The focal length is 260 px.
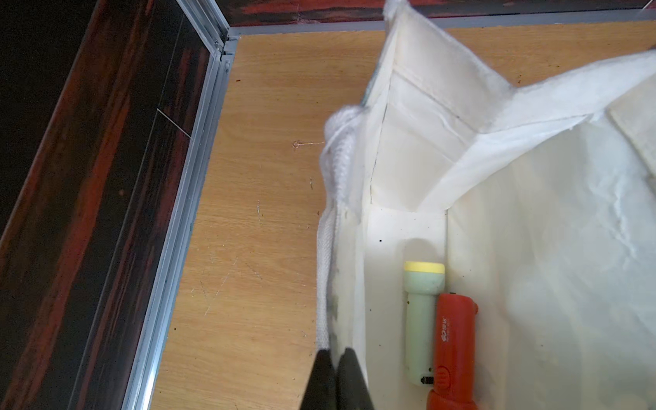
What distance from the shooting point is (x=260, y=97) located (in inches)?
17.19

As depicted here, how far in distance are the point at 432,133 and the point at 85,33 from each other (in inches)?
15.91

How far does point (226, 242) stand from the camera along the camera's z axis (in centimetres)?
37.6

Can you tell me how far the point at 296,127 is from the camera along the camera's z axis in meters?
0.41

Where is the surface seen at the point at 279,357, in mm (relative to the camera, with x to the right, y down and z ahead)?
(-61, 179, 323)

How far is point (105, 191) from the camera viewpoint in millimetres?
343

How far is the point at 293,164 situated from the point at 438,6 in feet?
1.11

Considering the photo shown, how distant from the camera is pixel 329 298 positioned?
0.292 feet

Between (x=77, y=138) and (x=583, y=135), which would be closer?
(x=583, y=135)

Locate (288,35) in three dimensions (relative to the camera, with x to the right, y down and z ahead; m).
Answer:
(-0.068, -0.274, 0.461)

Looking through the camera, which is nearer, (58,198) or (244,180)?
(58,198)

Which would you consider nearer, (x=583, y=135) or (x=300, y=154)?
(x=583, y=135)

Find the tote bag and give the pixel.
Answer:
(404, 140)

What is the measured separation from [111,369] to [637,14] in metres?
0.91

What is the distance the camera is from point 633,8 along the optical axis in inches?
15.57

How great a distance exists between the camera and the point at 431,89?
0.389 feet

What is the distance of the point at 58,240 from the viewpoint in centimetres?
29.3

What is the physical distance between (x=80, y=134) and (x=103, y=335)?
0.25 m
